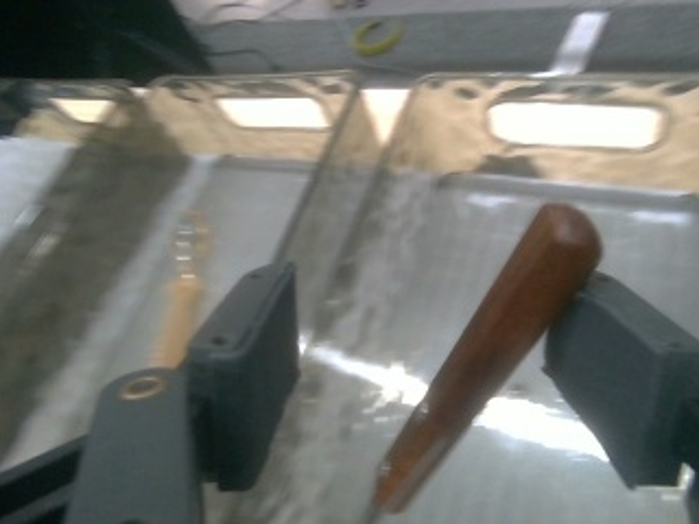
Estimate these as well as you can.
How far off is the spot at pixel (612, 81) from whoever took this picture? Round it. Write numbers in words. twenty centimetres
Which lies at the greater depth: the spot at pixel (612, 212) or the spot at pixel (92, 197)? the spot at pixel (92, 197)
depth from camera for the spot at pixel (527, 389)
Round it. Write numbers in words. twenty-two centimetres
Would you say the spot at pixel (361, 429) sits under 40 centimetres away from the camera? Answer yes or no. yes
